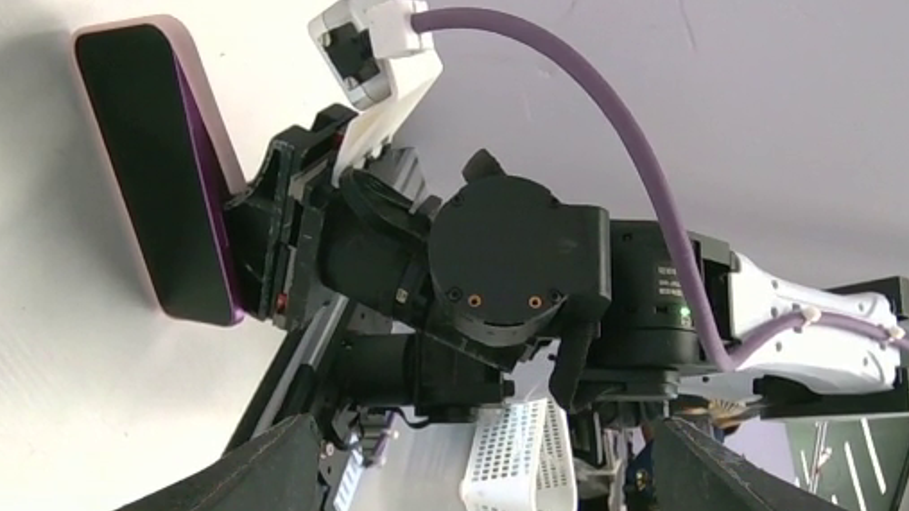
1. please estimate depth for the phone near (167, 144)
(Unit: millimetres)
325
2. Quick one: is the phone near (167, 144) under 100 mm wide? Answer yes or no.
yes
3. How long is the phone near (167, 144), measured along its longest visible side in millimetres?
145
